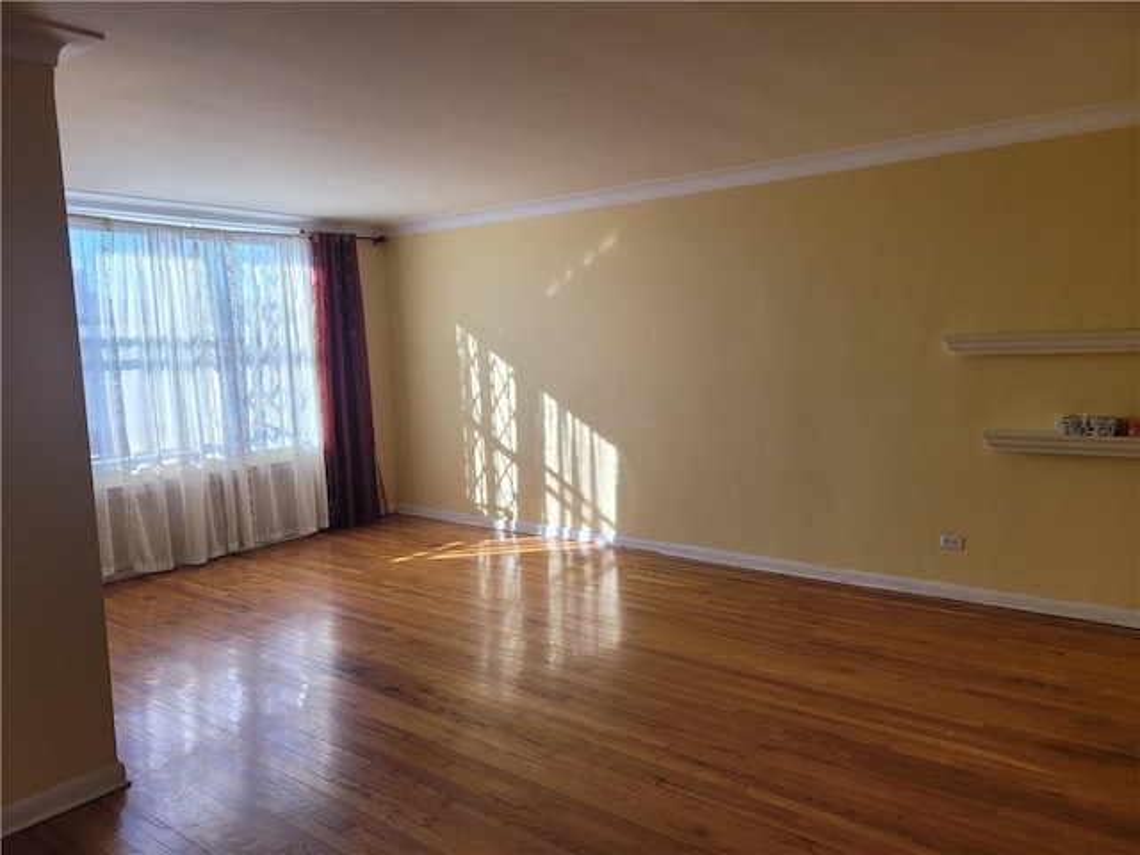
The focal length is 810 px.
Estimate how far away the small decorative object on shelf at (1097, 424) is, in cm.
378.9
